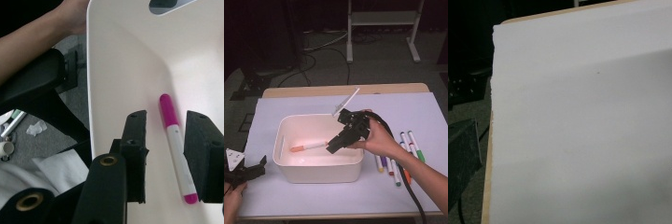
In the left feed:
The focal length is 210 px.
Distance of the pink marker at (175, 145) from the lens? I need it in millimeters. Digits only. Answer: 234
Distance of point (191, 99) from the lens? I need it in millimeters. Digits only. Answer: 256
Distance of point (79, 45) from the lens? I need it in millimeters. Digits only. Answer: 1534
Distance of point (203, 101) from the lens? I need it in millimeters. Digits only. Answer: 247
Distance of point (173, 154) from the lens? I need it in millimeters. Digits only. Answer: 233
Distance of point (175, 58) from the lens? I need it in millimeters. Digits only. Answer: 277
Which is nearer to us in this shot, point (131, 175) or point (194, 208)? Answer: point (131, 175)
